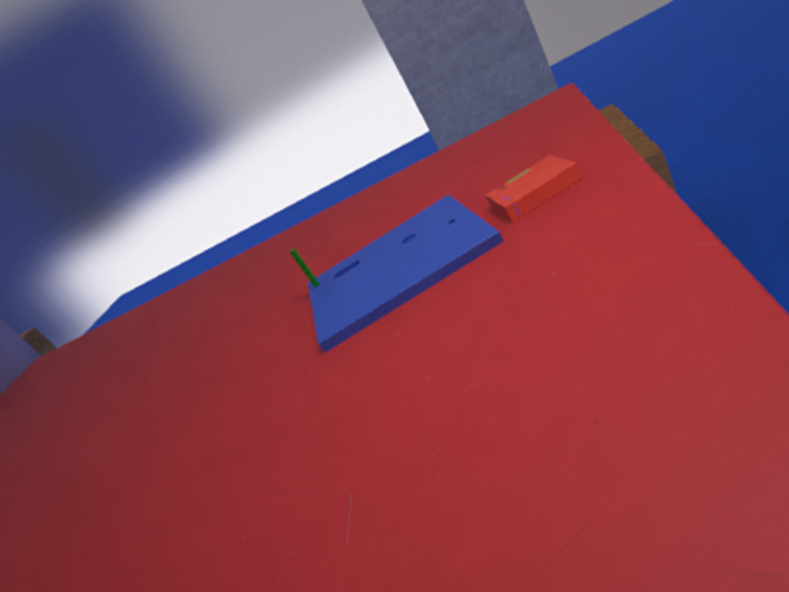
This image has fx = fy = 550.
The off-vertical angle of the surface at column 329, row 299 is 90 degrees.
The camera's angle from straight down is 65 degrees.
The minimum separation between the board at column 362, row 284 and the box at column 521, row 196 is 1.8 cm.
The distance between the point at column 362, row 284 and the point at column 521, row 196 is 16.5 cm.
